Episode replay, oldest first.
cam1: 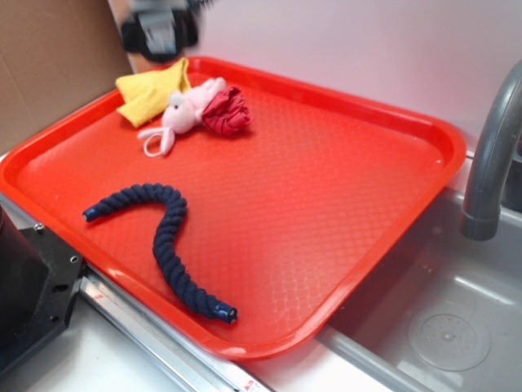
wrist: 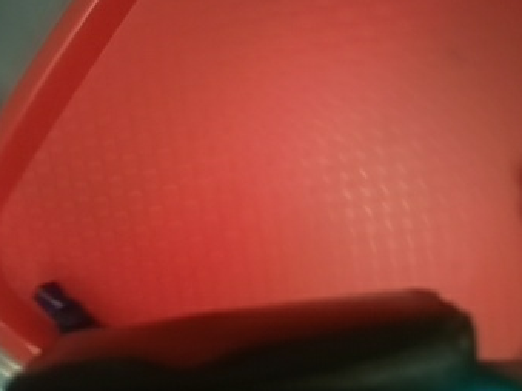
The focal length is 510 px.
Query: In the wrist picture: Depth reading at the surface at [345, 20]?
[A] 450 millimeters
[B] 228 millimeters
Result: B
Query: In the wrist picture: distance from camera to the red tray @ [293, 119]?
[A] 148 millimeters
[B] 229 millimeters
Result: B
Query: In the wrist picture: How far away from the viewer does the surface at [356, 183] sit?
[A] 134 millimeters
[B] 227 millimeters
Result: B
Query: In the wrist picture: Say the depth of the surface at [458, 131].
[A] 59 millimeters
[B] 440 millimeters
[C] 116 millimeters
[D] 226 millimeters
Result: D
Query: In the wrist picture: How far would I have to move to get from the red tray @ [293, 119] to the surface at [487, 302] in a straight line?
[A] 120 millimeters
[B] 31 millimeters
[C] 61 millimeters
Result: A
